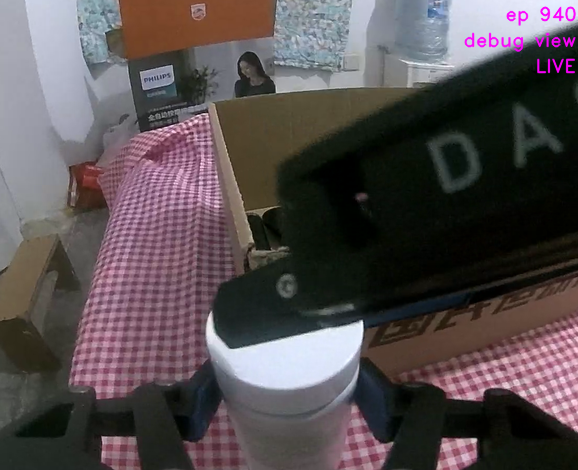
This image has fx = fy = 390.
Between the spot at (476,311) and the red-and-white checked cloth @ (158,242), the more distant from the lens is the red-and-white checked cloth @ (158,242).
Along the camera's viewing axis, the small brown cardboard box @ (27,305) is 71.2 cm out.
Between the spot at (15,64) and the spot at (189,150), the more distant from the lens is the spot at (15,64).
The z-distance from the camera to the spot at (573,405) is 19.3 cm.
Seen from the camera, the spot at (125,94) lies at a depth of 172.4 cm.
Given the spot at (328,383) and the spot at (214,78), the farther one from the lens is the spot at (214,78).
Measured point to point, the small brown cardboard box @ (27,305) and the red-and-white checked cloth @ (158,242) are 59.9 cm apart.
